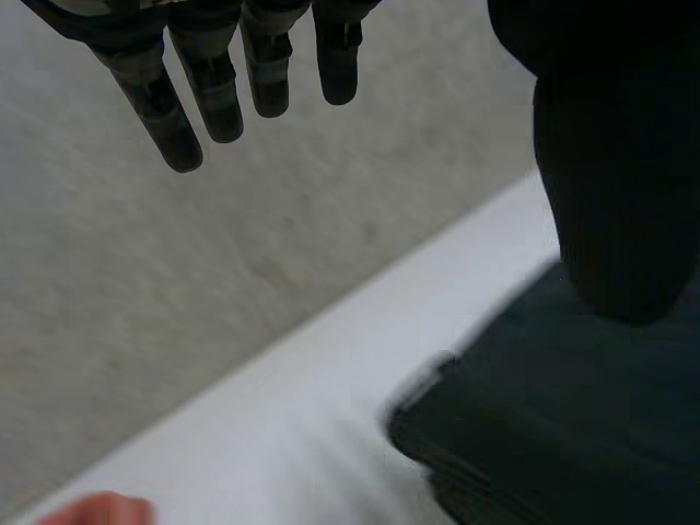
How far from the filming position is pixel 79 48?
1.759 feet

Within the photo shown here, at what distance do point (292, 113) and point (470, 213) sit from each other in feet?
1.196

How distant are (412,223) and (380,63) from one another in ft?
0.887

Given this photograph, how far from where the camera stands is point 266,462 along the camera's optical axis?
35.9cm

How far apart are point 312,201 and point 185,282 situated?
0.222 metres

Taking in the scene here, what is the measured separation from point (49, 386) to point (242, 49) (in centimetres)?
52.0

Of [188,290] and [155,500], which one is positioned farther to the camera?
[188,290]

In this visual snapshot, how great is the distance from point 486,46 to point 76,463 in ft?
3.061

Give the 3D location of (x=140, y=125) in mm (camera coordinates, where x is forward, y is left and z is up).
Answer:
(568, 280, 188)

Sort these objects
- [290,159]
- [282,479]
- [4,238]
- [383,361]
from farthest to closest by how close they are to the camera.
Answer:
[290,159] → [4,238] → [383,361] → [282,479]

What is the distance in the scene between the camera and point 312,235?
0.670m

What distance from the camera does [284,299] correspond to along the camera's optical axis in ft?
2.149

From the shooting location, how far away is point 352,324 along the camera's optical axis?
0.563 metres

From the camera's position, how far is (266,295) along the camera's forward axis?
2.113ft

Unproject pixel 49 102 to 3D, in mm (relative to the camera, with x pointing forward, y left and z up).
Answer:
(526, 373, 203)

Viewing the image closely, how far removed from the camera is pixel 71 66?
534 mm

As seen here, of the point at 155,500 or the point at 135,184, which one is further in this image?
the point at 135,184

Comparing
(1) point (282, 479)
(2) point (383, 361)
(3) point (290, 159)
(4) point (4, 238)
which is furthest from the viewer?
(3) point (290, 159)

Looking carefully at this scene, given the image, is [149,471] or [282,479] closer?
[282,479]

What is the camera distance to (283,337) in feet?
2.148

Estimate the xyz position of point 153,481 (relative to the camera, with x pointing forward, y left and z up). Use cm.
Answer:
(42.9, 19.9, -21.8)

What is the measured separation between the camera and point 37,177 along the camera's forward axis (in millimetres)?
524

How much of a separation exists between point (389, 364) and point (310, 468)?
4.90 inches
